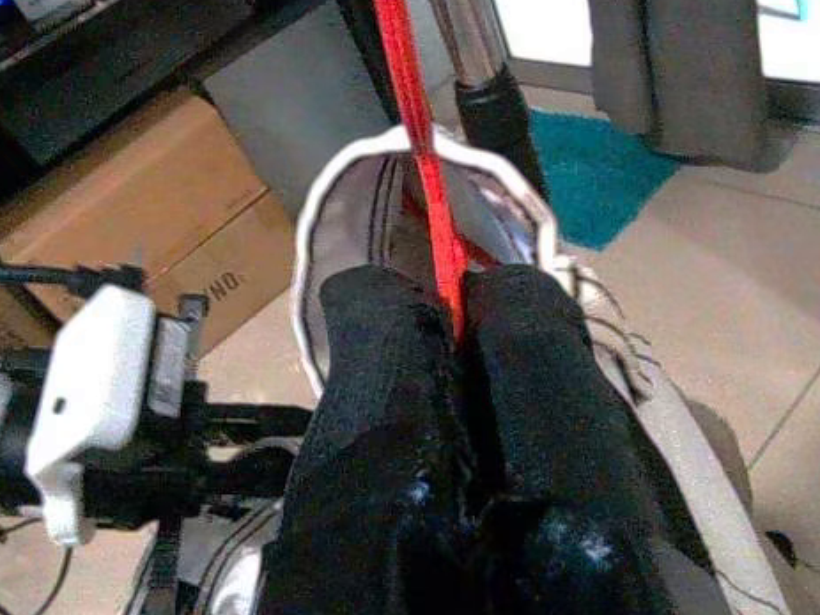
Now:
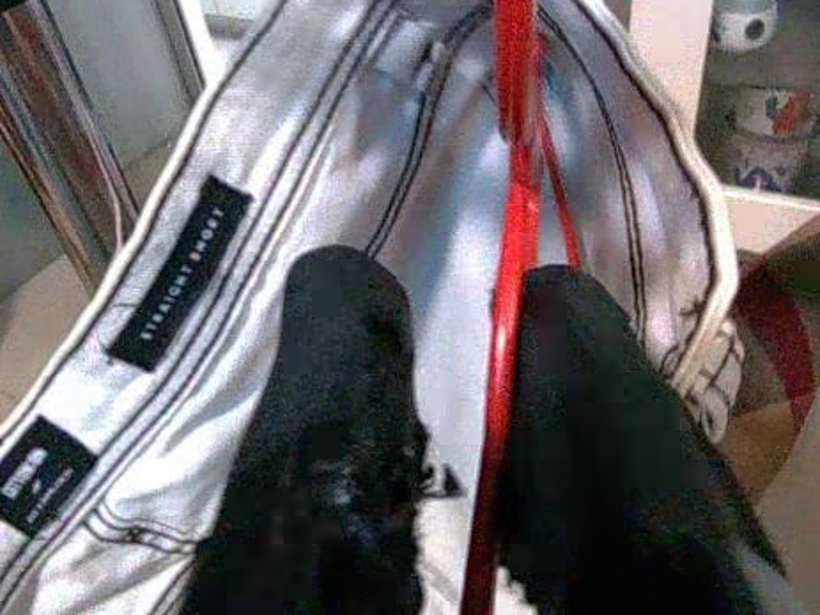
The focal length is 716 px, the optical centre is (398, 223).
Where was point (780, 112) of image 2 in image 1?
out of view
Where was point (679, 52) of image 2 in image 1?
out of view
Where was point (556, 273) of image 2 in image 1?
on the gripper
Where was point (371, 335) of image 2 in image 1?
on the gripper
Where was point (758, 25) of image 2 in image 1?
out of view
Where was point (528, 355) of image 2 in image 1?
on the gripper
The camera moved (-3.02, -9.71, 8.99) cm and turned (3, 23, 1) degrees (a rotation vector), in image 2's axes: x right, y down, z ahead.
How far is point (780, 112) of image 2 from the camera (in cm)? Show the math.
Match in image 1: out of view, so can't triangulate
Depth ≈ 62.9 cm
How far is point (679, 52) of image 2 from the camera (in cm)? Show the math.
Match in image 1: out of view, so can't triangulate
Depth ≈ 54.0 cm
